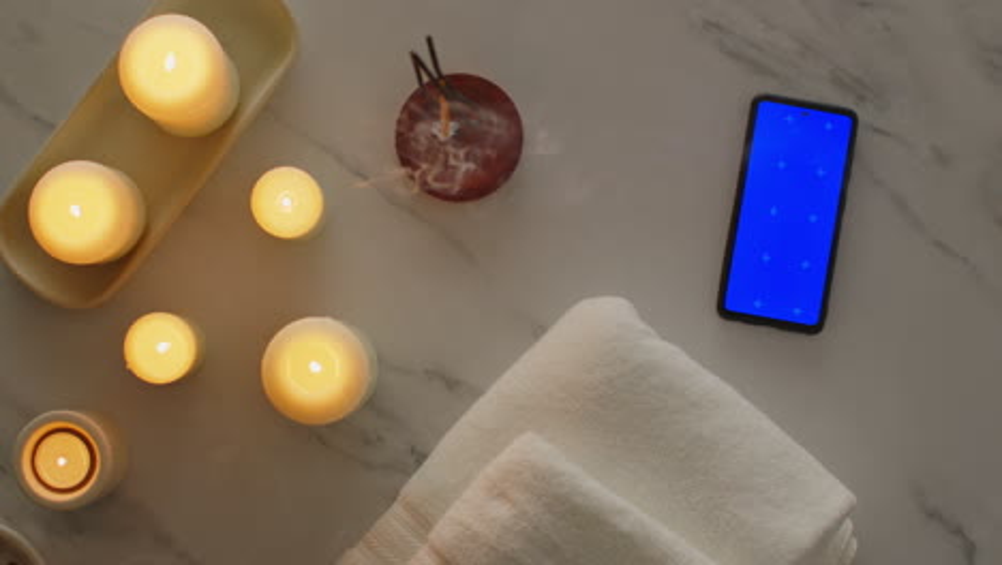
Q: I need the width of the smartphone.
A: In reality, the smartphone is 73 millimetres wide.
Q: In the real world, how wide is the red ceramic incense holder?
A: The real-world width of the red ceramic incense holder is close to 86 millimetres.
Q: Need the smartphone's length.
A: In real life, the smartphone is about 154 millimetres long.
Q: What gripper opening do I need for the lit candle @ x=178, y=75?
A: For the lit candle @ x=178, y=75, the width is 66 millimetres.
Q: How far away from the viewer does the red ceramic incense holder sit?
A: Measured from the camera, the red ceramic incense holder is 1064 millimetres away.
